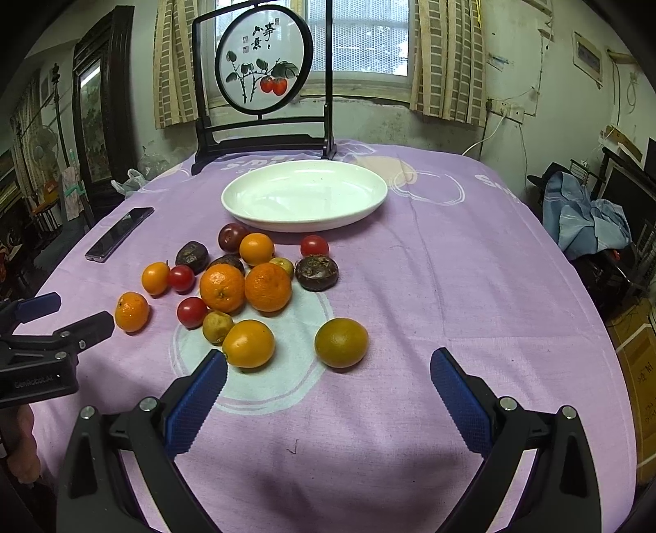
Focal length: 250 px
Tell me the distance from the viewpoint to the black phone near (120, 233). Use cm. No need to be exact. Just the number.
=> 34
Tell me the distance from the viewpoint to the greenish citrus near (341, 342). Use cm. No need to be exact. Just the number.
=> 17
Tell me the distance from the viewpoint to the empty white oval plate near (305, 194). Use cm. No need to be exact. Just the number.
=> 40
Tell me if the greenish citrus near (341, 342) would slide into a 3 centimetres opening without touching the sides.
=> No.
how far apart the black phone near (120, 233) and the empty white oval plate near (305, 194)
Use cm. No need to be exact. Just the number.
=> 35
